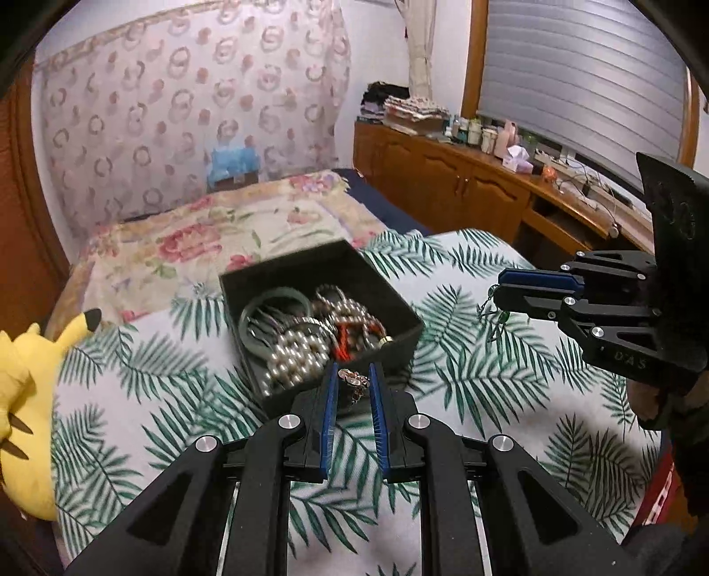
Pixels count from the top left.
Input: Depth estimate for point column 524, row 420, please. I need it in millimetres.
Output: 196 mm
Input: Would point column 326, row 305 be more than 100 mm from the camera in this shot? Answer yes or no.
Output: yes
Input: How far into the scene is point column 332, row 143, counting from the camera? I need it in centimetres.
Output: 186 cm
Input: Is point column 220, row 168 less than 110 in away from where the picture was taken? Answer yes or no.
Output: yes
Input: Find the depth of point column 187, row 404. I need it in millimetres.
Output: 187 mm
